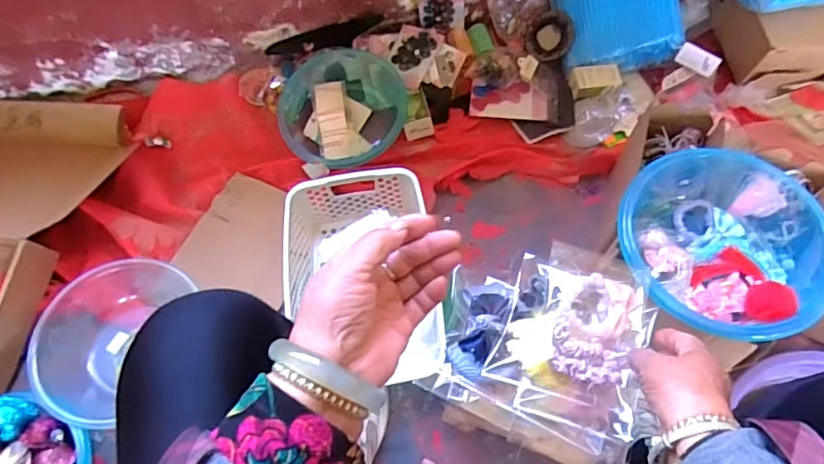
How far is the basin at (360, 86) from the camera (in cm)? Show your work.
Endpoints: (276, 109), (408, 108)
Actual size ≈ 23.9 cm
Size in pixels = √((408 - 276)² + (109 - 108)²) = 132 px
Focal length ≈ 520 px
Distance from the camera = focal length × actual size / size in pixels = 520 × 23.9 / 132 = 94.2 cm
